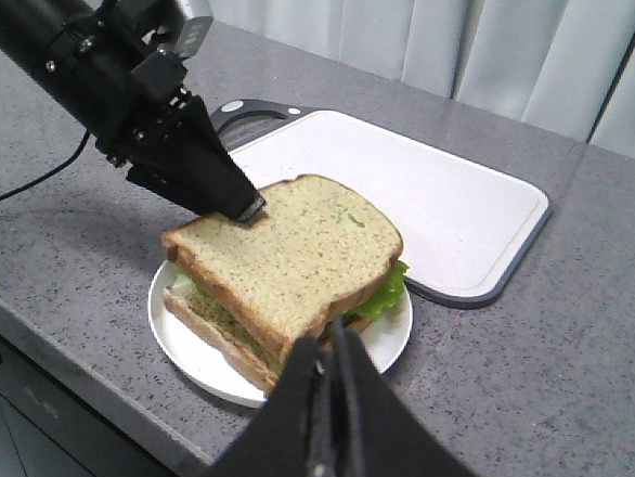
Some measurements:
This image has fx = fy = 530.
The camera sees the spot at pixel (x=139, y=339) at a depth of 14.0 in.
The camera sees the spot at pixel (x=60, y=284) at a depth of 15.3 in.
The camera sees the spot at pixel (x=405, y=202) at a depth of 20.6 in.
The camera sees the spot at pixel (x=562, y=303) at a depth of 17.2 in.
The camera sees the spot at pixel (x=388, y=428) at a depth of 3.0 in.
